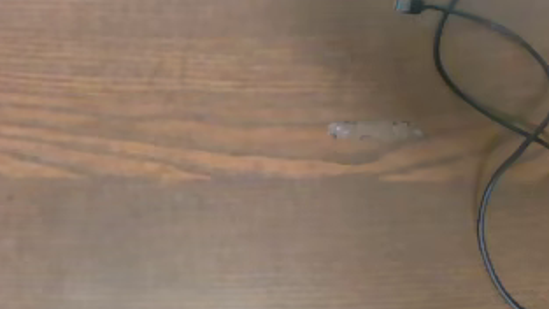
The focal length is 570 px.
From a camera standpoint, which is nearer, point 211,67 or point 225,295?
point 225,295

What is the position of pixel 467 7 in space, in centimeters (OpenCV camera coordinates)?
(18.1, -13.7, 52.6)

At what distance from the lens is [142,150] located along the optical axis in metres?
0.488

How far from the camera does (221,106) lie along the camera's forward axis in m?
0.499

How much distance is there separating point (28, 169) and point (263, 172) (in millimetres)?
193

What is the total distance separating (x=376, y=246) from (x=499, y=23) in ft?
0.793

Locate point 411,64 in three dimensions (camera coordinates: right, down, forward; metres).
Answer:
(0.124, -0.081, 0.510)

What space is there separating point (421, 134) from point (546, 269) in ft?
0.506

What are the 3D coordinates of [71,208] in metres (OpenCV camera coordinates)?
(-0.164, 0.044, 0.473)

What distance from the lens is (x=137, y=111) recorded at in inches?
19.59

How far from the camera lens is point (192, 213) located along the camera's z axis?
47.2cm

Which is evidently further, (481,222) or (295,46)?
(295,46)

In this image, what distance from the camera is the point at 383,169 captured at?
481mm

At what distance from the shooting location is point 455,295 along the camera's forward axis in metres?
0.450

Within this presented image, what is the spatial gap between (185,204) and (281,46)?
6.47 inches

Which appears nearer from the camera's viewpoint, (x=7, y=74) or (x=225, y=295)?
(x=225, y=295)

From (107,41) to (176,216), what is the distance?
170mm

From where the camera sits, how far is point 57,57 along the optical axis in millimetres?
512

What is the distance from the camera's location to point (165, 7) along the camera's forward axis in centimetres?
52.6

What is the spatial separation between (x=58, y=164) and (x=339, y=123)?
23.7 centimetres

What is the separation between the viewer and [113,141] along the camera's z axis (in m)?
0.490
